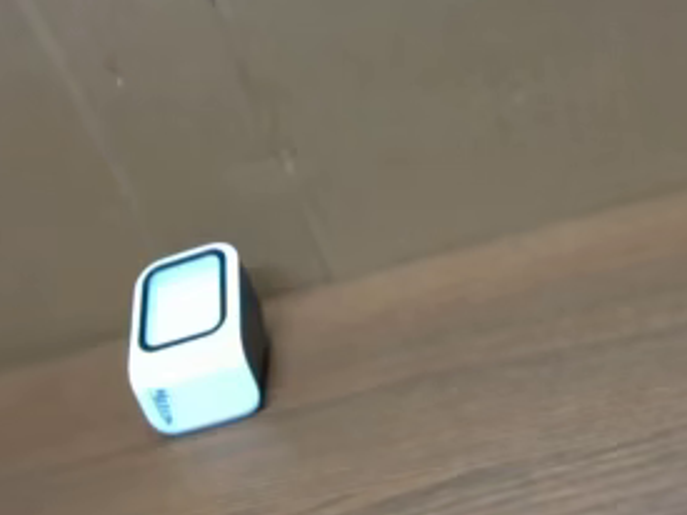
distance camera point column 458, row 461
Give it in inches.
19.2 inches

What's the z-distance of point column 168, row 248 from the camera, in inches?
28.8 inches

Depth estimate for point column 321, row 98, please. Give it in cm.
63.8 centimetres

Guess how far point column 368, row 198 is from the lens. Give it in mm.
682 millimetres

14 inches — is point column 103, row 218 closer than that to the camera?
no

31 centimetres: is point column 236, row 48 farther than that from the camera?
yes

